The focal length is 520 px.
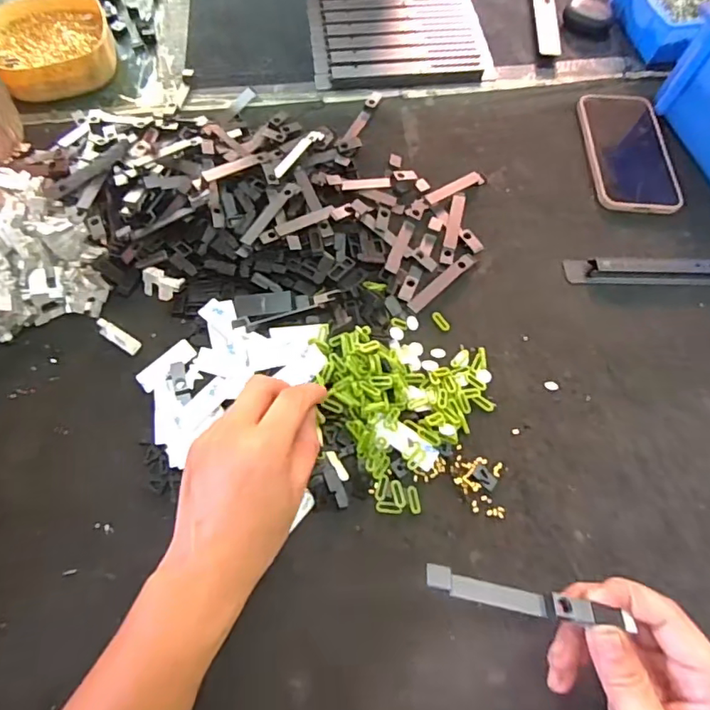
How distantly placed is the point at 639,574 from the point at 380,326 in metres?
0.252

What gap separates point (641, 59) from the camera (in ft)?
2.074

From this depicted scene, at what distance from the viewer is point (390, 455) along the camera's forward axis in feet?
1.396

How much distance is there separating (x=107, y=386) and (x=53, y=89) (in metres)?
0.383

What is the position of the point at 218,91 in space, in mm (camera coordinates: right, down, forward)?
(-163, -315, 569)

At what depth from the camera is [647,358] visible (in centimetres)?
48.4

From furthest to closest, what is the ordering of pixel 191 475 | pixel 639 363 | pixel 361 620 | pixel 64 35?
1. pixel 64 35
2. pixel 639 363
3. pixel 361 620
4. pixel 191 475

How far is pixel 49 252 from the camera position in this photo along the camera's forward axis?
434 mm

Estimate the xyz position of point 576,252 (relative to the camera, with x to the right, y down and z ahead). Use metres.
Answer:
(0.209, -0.103, 0.520)

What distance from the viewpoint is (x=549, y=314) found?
0.494 m

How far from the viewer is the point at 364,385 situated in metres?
0.433

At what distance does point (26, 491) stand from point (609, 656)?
0.403 m

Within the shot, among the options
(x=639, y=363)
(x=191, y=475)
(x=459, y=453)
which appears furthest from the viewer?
(x=639, y=363)

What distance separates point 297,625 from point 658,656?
0.218 meters

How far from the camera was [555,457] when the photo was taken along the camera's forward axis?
43.8cm

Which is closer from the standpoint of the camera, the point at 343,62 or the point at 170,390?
the point at 170,390

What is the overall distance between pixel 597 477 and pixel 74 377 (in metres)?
0.430

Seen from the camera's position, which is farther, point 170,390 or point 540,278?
point 540,278

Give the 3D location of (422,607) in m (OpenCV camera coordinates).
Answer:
(0.043, 0.171, 0.399)

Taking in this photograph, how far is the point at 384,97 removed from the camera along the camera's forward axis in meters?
0.575

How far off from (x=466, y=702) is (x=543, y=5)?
0.740m

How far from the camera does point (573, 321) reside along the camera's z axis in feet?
1.615

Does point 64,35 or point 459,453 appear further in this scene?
point 64,35
